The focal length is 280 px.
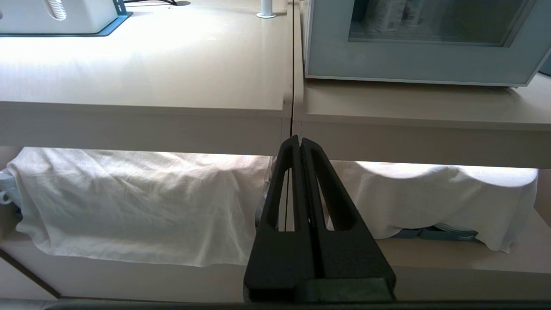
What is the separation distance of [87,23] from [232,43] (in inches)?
13.48

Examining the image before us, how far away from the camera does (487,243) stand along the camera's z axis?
0.743m

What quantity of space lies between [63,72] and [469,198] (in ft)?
3.060

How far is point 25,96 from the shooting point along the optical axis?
0.457 meters

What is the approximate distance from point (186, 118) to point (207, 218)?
0.390 metres

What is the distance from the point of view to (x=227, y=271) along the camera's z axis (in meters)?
0.836

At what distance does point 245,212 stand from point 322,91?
1.366ft

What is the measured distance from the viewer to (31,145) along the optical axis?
0.510 m

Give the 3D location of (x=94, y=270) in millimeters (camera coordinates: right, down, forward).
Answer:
(-569, 346, 878)

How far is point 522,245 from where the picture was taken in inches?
32.63

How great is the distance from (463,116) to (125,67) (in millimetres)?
603

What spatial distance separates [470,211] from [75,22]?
1.066 meters

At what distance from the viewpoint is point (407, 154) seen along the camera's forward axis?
48.5cm

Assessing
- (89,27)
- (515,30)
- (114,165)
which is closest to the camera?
(515,30)

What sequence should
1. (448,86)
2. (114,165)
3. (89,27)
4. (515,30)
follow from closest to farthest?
(515,30) → (448,86) → (89,27) → (114,165)

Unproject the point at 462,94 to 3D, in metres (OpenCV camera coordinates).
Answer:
(0.322, -0.112, 0.484)

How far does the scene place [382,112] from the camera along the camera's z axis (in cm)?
44.0

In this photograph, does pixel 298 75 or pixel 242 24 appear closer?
pixel 298 75

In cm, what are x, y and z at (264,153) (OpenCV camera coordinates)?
(-2.0, -1.1, 50.3)

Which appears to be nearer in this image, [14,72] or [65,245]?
[14,72]

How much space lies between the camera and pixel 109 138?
1.609 ft

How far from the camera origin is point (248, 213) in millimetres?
770

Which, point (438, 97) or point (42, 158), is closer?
point (438, 97)
